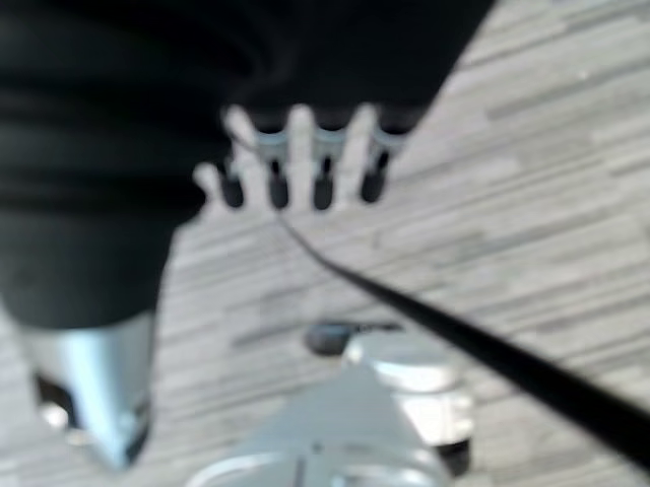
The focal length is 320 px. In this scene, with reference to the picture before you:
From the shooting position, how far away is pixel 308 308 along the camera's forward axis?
1.942ft

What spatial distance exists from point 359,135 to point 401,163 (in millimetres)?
104

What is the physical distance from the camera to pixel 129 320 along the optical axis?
151 mm

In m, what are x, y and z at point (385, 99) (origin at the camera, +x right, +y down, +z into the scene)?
(0.021, -0.044, 0.088)

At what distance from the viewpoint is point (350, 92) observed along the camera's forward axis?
0.277 ft

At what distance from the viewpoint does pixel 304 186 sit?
636 millimetres

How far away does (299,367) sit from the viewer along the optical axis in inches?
22.78

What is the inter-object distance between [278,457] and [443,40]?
200mm

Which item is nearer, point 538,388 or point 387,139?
point 538,388

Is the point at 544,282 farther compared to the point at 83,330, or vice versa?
the point at 544,282

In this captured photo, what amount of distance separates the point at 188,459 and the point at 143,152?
671 mm

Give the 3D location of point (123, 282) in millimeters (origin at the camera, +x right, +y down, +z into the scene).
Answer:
(-77, 10, 134)

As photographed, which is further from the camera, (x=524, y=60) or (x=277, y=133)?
(x=524, y=60)

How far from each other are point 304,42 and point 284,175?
7.6 cm

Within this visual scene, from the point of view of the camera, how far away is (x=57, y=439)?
657 mm

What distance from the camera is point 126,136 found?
90 mm

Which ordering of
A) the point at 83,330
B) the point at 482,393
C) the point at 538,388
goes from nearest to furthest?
the point at 538,388 < the point at 83,330 < the point at 482,393

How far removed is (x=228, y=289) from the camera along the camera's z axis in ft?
2.064

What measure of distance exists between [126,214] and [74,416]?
14.5cm

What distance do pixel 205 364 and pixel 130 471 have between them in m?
0.256

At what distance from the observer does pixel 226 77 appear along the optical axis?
2.62 inches

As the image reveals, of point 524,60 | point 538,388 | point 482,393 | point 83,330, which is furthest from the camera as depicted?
point 524,60

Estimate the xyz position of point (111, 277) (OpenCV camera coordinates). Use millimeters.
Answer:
(-80, 7, 130)
